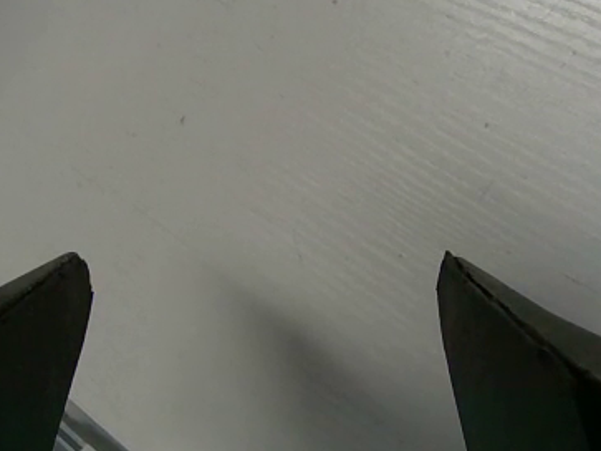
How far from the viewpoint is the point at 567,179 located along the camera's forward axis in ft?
0.625

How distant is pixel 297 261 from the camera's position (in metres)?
0.229

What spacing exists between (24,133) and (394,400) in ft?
0.620

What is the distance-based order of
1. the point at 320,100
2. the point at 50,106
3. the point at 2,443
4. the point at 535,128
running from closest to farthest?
the point at 2,443 → the point at 535,128 → the point at 320,100 → the point at 50,106

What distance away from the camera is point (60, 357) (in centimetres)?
13.1

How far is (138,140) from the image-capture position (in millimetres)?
252

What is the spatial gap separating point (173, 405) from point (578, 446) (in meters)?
0.203

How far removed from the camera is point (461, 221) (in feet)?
0.670

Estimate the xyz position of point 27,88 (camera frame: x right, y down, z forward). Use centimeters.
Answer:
(-11.7, -5.9, 27.3)

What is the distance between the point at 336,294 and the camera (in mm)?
224

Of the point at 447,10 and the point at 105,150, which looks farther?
the point at 105,150

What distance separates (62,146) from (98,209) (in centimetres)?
3.2

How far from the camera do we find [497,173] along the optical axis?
198 mm

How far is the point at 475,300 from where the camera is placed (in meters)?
0.121

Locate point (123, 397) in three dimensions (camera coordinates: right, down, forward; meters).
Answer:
(-0.073, 0.071, 0.269)

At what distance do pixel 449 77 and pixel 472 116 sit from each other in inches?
0.57

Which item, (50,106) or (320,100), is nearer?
(320,100)

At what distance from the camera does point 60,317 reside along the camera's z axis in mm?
130

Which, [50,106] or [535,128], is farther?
[50,106]

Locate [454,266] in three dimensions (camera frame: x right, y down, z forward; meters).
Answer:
(0.033, 0.008, 0.138)

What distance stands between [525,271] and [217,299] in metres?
0.111

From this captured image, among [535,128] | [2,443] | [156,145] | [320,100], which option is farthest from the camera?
[156,145]

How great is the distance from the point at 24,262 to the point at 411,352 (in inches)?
6.88
